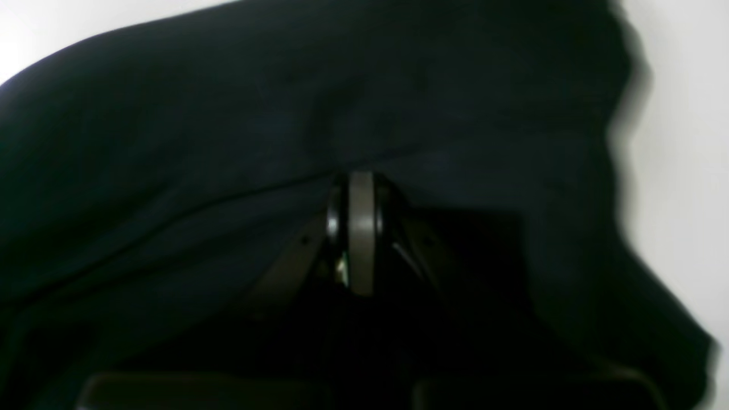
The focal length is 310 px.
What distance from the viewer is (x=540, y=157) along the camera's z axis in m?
0.134

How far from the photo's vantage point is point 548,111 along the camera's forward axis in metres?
0.141

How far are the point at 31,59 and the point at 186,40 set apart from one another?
6.5 centimetres

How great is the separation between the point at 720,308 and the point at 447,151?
155 mm

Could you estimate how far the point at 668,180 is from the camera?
0.477 ft

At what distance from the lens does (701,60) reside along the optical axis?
0.483ft

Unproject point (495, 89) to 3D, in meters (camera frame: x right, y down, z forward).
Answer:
(0.060, -0.053, 0.143)

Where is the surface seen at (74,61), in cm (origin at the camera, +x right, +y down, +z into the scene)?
(-12.1, -6.0, 12.7)

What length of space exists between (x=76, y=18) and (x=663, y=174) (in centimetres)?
27.1

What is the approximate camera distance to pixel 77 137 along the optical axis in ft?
0.433

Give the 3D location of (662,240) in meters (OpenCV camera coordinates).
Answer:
(0.140, 0.016, 0.145)

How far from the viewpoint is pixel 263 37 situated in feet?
0.444

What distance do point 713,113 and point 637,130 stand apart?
0.041 meters

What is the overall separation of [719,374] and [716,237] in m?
0.066

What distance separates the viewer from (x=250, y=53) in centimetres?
13.5

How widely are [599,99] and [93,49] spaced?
0.224 meters

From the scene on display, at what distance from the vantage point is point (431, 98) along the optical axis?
0.140 m

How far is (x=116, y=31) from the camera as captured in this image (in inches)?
5.08
